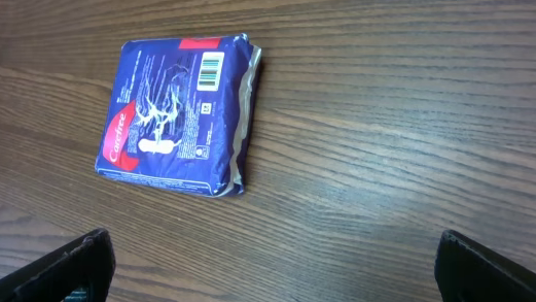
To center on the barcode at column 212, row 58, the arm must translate left.
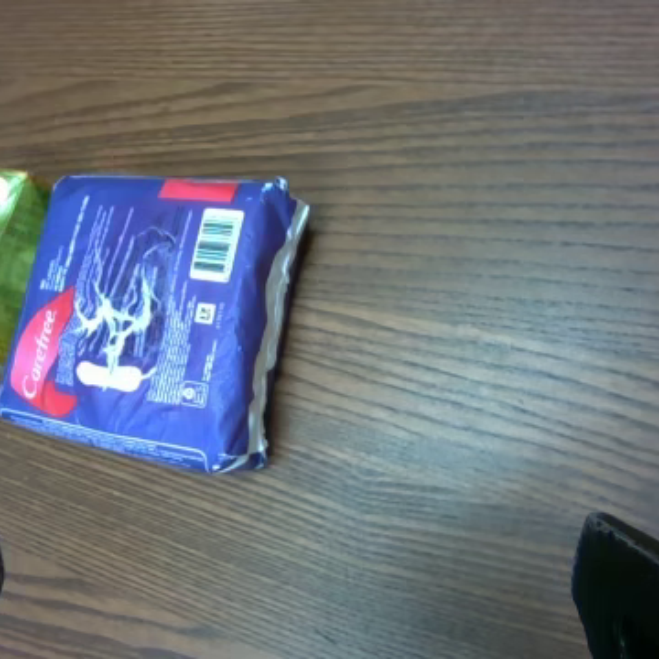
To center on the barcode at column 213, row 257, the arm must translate left.
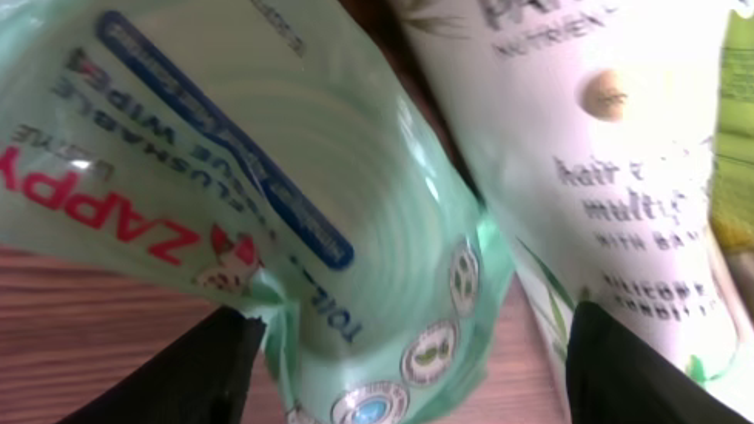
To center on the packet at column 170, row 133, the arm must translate left.
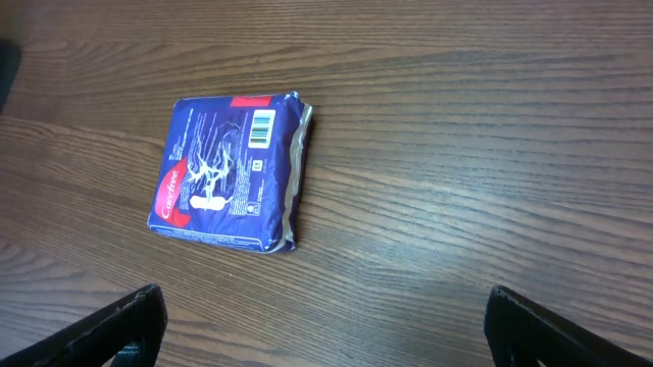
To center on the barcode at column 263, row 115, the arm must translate left.
